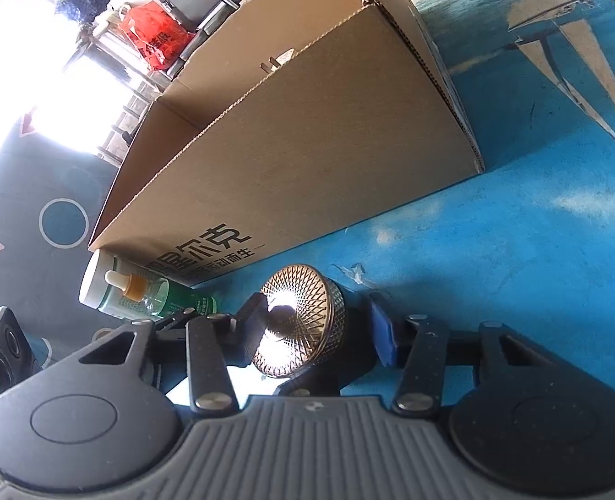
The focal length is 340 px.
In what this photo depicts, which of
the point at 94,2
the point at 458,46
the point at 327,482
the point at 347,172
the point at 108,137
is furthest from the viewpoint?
the point at 108,137

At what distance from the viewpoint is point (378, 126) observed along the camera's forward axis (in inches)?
5.55

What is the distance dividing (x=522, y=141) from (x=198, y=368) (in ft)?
0.604

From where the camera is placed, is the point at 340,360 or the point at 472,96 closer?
the point at 340,360

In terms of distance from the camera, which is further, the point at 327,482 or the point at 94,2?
the point at 94,2

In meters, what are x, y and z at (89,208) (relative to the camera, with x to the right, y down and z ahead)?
(-0.932, -0.158, 1.242)

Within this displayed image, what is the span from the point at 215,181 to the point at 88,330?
1291mm

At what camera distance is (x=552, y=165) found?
137 millimetres

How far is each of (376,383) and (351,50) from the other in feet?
0.458

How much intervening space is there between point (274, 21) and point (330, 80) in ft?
0.755

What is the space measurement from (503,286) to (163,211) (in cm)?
20.1

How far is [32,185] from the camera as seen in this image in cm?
105.5

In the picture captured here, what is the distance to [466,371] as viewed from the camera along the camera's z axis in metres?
0.123

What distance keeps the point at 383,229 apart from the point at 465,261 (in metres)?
0.058

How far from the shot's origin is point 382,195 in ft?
0.613

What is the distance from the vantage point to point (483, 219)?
0.517 ft

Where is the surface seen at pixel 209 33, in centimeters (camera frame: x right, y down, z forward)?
(-39.5, -84.3, 111.7)

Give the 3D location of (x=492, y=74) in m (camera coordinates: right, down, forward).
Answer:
(0.123, -0.113, 0.180)

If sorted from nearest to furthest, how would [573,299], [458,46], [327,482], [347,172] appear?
[327,482]
[573,299]
[347,172]
[458,46]

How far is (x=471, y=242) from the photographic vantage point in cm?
15.8

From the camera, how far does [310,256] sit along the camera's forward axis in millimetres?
235

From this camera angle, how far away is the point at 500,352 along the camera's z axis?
7.1 cm

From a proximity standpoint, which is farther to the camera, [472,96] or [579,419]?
[472,96]
